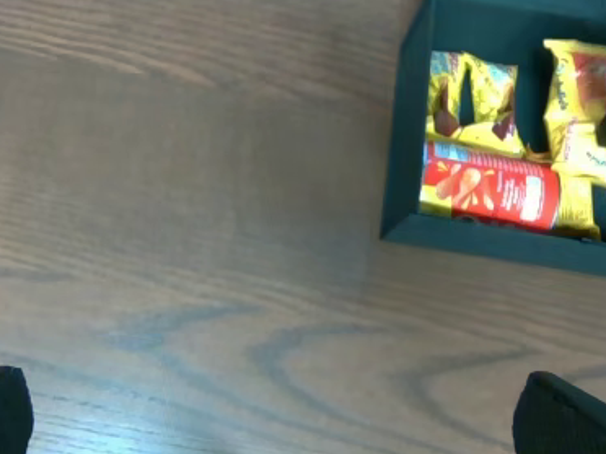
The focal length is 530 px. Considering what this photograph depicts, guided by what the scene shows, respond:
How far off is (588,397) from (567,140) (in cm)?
36.0

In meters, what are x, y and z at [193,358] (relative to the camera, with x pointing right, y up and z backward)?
(-0.081, -0.097, -0.387)

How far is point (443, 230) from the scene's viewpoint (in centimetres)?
37.5

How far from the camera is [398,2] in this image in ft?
1.614

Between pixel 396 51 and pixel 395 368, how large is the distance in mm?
275

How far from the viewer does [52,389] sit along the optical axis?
370mm

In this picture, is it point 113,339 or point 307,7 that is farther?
point 307,7

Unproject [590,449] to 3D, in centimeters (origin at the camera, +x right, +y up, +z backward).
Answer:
(4.0, -3.1, -7.8)

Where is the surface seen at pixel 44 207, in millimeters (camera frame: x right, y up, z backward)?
(-203, 15, -403)

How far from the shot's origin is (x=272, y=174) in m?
0.432

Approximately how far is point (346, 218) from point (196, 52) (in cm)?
19.6

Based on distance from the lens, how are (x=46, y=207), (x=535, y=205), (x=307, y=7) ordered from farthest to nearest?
1. (x=307, y=7)
2. (x=46, y=207)
3. (x=535, y=205)

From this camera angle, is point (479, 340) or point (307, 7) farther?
point (307, 7)

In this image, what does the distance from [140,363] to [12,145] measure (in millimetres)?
206

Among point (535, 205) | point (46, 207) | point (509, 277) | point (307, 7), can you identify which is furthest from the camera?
point (307, 7)

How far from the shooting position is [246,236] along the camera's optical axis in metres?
0.416

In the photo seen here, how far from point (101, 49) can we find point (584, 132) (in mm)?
392

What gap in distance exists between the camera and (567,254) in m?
0.391

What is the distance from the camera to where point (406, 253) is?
1.403 feet

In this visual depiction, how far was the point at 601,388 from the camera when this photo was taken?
0.417 meters

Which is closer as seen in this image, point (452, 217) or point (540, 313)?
point (452, 217)

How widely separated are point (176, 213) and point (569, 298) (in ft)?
1.044

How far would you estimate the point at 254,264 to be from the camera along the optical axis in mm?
411
